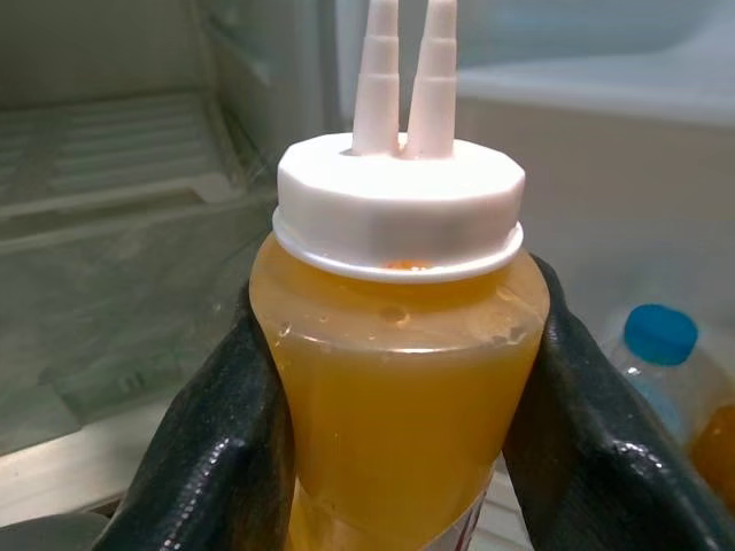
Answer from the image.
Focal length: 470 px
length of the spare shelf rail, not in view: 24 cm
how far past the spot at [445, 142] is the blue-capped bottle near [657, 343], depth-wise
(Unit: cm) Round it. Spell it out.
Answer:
Fourteen centimetres
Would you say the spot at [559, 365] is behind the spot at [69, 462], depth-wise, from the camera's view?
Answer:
No
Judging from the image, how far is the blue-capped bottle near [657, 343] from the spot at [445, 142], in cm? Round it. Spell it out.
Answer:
Nineteen centimetres
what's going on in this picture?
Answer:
two black gripper fingers are holding a squeeze bottle of yellow-orange liquid with a white lid, in front of what looks like the inside of an open fridge.
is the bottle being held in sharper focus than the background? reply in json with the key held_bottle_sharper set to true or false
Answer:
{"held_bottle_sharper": true}
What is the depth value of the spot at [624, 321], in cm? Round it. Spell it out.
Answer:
Twenty-two centimetres
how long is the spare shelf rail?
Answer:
the spare shelf rail is 24 cm long.
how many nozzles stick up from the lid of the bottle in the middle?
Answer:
there are two nozzles on the lid.
